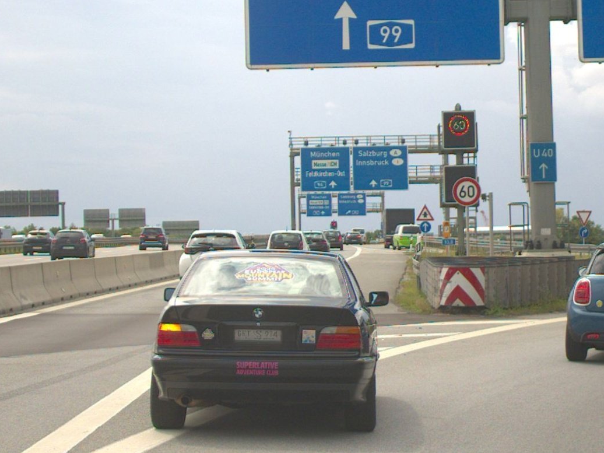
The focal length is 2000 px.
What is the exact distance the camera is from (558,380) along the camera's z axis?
20674 mm

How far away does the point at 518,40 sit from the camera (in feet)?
146

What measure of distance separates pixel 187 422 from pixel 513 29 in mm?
31304

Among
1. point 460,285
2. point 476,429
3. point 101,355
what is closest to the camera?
point 476,429

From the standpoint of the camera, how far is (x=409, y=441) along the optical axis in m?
14.6

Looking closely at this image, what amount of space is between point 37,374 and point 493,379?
472 centimetres

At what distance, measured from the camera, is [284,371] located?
45.1 feet

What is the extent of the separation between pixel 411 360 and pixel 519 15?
22530 millimetres

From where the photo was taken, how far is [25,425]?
15378 mm

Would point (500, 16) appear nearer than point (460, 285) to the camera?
No

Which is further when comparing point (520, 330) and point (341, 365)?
point (520, 330)

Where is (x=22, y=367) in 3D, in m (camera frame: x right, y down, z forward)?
(-3.00, 1.50, 21.43)

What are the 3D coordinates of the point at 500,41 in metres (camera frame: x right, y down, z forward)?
(4.43, -4.10, 44.52)

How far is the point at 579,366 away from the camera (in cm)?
2260

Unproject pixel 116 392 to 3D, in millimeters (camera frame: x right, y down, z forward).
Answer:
(-1722, 1529, 18502)

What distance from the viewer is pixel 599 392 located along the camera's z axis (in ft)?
62.8

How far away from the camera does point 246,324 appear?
1395 cm

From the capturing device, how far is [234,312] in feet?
45.9

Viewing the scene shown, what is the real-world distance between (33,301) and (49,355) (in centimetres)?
1356

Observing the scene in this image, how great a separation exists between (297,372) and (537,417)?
3368 millimetres

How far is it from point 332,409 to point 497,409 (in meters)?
2.51

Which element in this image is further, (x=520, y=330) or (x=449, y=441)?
(x=520, y=330)

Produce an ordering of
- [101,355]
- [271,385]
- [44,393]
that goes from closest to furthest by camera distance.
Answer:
[271,385] < [44,393] < [101,355]
